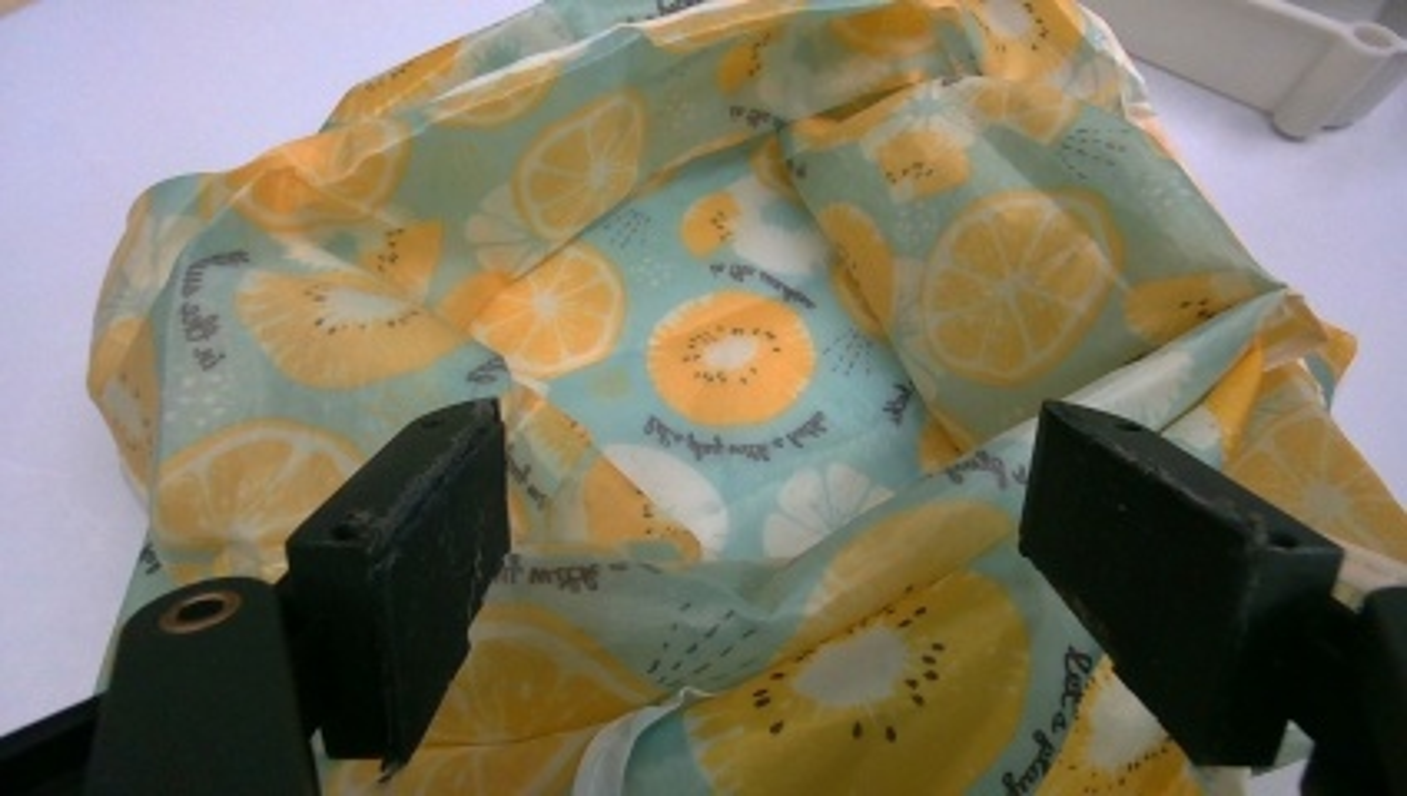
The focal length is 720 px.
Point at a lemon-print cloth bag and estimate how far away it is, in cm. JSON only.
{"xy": [774, 233], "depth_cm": 23.1}
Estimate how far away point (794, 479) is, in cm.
19.0
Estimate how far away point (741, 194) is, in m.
0.238
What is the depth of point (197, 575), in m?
0.130
